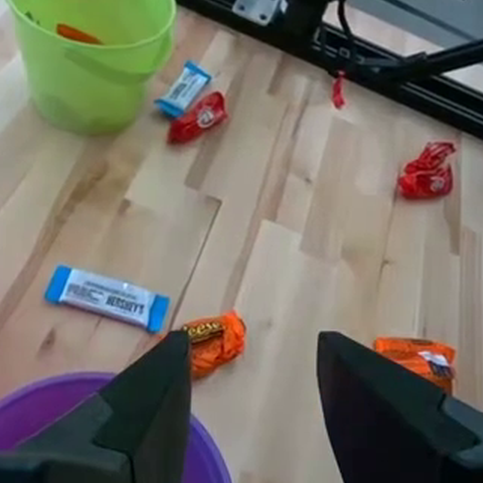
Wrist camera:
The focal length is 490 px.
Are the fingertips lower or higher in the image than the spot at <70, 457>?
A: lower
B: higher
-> B
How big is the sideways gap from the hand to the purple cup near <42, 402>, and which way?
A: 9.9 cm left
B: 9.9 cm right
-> A
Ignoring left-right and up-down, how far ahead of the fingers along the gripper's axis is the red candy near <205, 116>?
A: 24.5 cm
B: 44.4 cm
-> B
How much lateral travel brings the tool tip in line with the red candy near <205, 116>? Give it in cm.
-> 1.9 cm left.
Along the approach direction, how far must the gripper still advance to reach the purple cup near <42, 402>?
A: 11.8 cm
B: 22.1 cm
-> A
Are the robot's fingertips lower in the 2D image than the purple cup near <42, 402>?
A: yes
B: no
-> B
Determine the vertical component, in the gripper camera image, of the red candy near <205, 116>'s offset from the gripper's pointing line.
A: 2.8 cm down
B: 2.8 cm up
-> B
